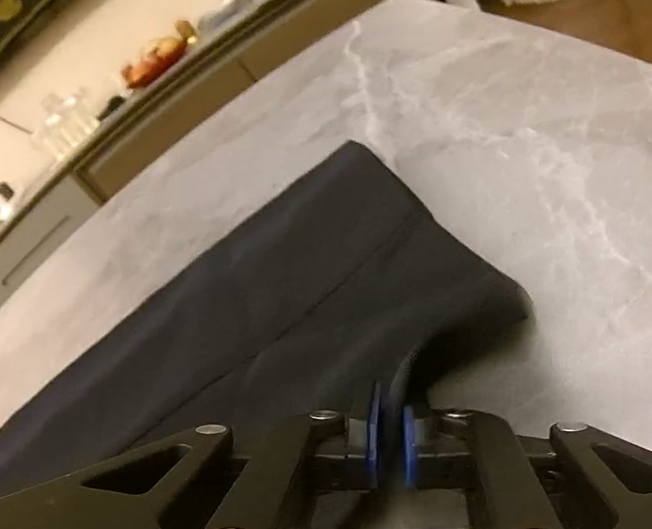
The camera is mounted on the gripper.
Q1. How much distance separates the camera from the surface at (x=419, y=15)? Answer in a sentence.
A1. Looking through the camera, the surface at (x=419, y=15) is about 0.446 m away.

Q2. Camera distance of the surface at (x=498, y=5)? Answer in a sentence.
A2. From the viewpoint of this photo, the surface at (x=498, y=5) is 1.455 m away.

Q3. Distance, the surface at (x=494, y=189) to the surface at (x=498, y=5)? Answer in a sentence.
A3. The surface at (x=498, y=5) lies at a distance from the surface at (x=494, y=189) of about 1.550 m.

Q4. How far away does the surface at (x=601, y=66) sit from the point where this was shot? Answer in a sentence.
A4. The depth of the surface at (x=601, y=66) is 0.236 m.

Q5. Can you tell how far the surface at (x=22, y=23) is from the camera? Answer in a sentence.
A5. The distance from the camera to the surface at (x=22, y=23) is 1.310 m.

